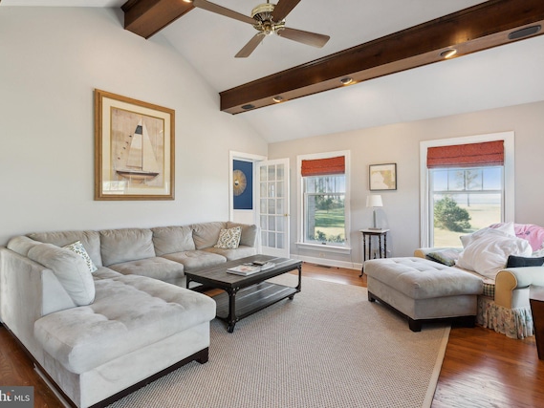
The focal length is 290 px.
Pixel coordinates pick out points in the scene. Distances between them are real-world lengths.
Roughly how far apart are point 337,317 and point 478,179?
2964 millimetres

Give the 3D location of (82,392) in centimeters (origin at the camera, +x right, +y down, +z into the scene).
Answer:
(-99, 99, 153)

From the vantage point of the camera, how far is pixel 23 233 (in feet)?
9.94

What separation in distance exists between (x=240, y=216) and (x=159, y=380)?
545 centimetres

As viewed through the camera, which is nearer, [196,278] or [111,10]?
[196,278]

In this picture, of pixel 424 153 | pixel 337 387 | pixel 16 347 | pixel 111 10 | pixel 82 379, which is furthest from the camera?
pixel 424 153

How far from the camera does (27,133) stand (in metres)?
3.05

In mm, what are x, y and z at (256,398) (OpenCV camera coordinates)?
(-91, 1168, 1745)

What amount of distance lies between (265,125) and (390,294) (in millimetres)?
3978

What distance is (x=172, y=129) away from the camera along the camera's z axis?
173 inches

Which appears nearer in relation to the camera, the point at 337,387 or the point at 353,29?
the point at 337,387

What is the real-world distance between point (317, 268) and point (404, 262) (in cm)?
204

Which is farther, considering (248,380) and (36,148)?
(36,148)

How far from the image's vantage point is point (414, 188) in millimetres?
4547

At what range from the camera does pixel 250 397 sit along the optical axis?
5.75ft

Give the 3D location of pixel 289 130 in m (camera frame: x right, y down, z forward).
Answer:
(0.34, -1.44, 5.68)

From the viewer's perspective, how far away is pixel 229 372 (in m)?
2.02

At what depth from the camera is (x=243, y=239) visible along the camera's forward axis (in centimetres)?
459

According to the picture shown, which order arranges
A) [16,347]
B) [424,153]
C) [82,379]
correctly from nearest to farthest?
[82,379], [16,347], [424,153]

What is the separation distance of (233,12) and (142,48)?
7.76 ft

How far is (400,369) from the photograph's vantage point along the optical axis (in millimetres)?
2054

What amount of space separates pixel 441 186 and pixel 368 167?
114 centimetres

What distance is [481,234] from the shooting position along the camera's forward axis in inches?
132
